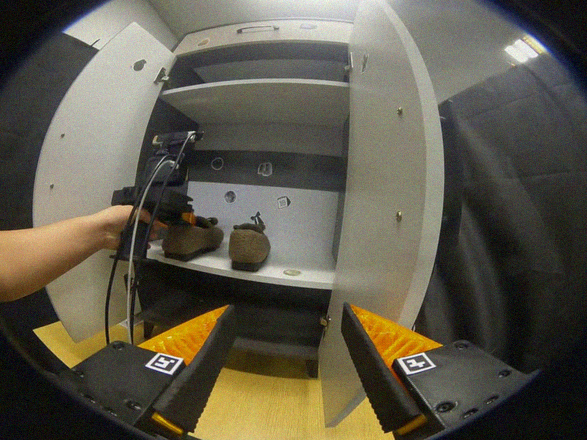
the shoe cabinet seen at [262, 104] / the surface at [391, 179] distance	47.4 centimeters
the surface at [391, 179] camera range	17.1 centimeters
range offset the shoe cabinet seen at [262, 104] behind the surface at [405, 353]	41.8 centimeters
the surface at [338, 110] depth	49.6 centimeters
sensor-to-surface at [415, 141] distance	12.3 centimeters
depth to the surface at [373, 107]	21.7 centimeters
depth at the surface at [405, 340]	8.7 centimeters
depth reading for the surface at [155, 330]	51.3 centimeters
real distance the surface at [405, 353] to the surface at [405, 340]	1.2 centimeters
